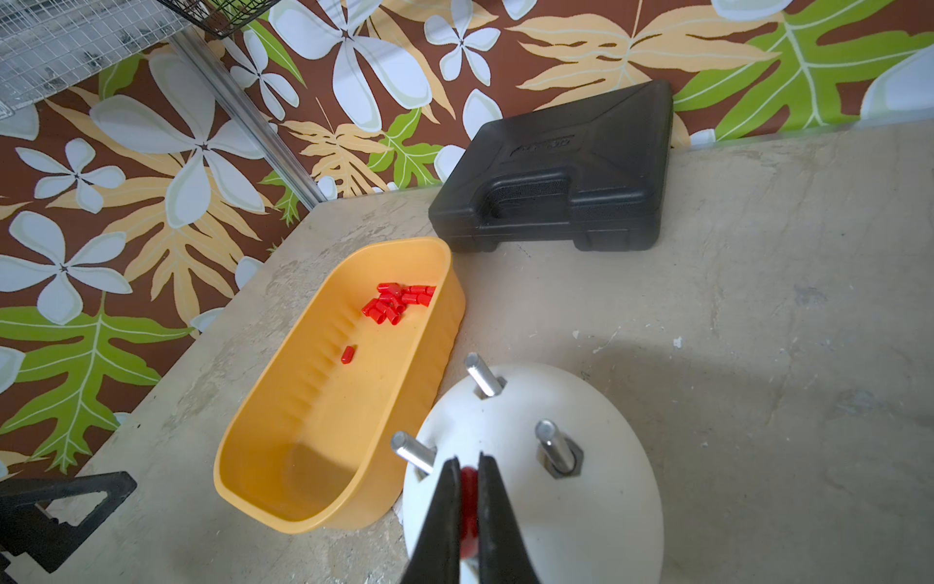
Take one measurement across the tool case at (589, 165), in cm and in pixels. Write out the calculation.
Physical size: about 22.6 cm
Endpoints: (456, 167), (666, 165)
Apparent size = sqrt((666 - 456)^2 + (167 - 165)^2) = 210 px
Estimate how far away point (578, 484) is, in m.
0.116
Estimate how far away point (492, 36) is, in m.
0.388
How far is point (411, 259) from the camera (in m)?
0.361
